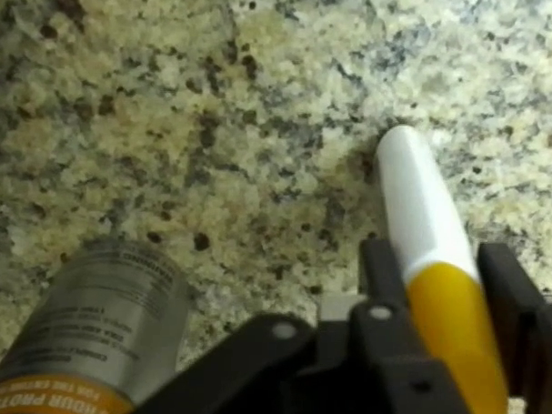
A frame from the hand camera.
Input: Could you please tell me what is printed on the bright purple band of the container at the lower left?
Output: The band is orange, not purple.
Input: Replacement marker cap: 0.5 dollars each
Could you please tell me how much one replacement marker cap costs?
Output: 0.5 dollars
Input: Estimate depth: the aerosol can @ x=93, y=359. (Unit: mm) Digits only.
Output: 191
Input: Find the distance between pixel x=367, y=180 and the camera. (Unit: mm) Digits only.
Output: 237
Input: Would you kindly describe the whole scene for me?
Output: A speckled stone surface in beige, grey and dark brown fills the background. A grey container with printed text and an orange band sits at the lower left, and a slim white and yellow object is between the dark gripper's fingers at the right.
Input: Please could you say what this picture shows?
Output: It shows a dark gripper around a slim white and yellow object on a speckled stone surface, with a grey and orange printed container nearby.
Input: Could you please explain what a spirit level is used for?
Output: A spirit level is used to check whether a surface is perfectly horizontal or vertical.
